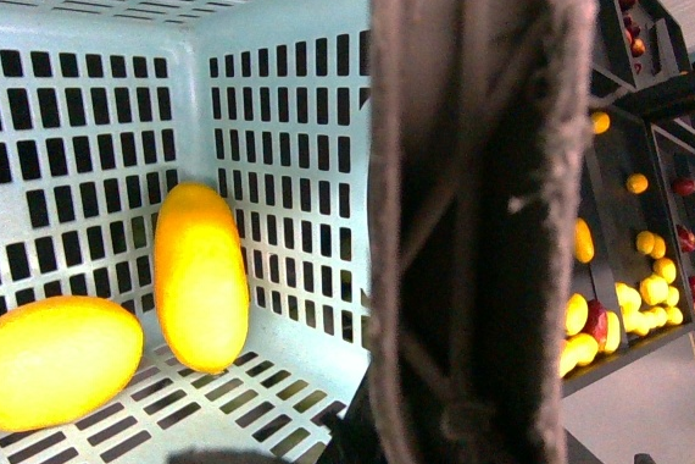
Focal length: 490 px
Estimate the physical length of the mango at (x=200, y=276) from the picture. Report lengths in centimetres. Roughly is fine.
approximately 11 centimetres
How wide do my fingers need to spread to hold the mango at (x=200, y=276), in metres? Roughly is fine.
approximately 0.05 metres
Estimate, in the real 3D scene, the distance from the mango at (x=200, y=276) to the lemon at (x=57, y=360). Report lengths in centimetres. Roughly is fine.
approximately 8 centimetres
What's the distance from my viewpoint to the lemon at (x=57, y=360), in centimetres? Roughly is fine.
approximately 23 centimetres
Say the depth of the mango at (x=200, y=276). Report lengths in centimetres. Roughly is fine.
approximately 27 centimetres
